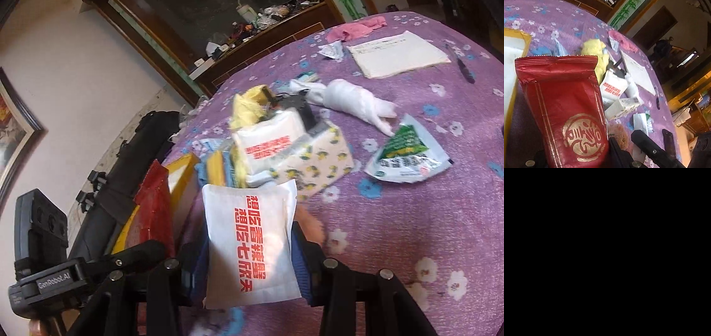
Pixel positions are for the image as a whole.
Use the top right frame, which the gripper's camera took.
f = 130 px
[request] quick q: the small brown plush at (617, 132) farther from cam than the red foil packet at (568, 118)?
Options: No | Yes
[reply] Yes
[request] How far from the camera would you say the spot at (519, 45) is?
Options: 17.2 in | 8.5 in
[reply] 8.5 in
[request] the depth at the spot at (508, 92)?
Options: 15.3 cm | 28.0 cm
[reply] 15.3 cm
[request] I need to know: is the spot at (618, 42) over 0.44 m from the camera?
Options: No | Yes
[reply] Yes
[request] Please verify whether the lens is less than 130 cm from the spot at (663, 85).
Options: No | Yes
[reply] No
